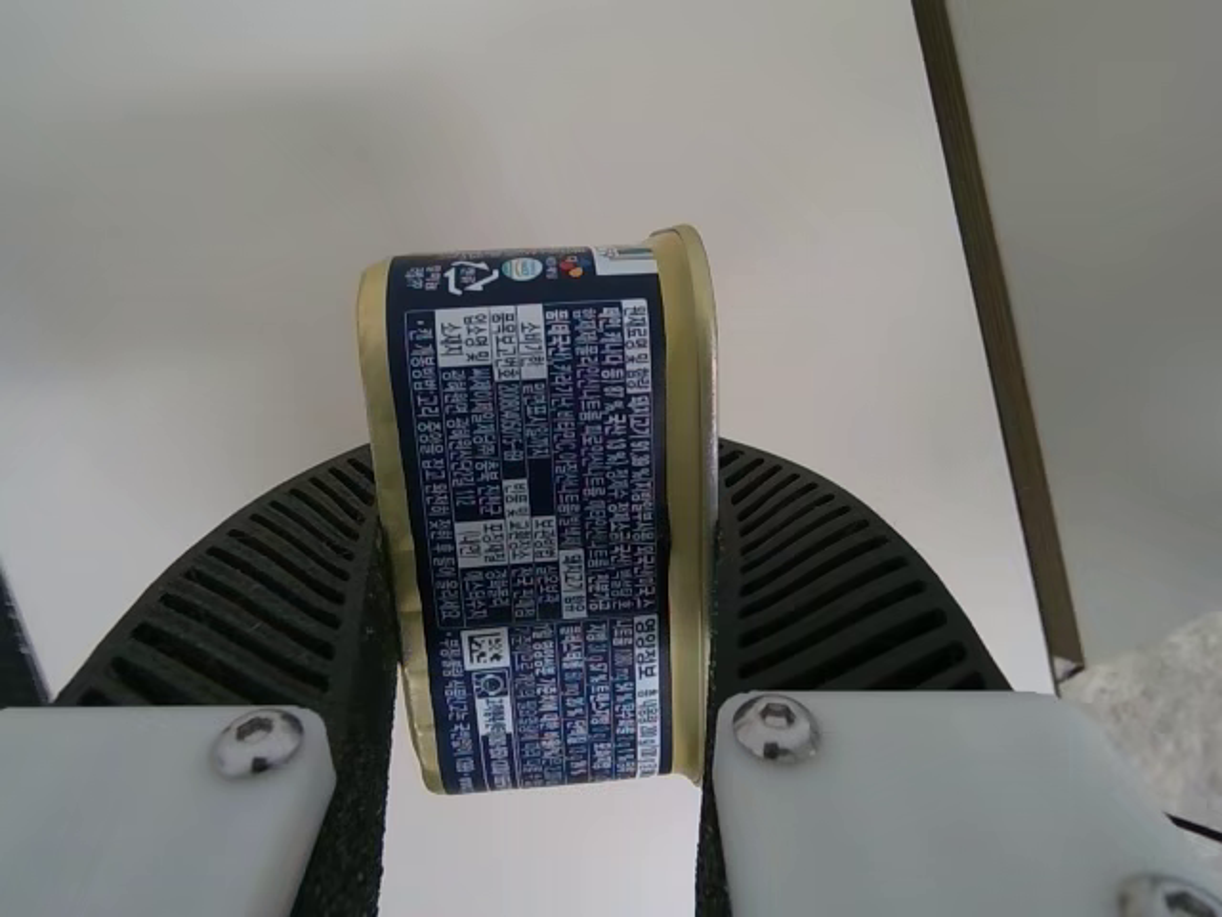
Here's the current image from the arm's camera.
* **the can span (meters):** 0.077
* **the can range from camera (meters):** 0.096
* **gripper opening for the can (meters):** 0.044
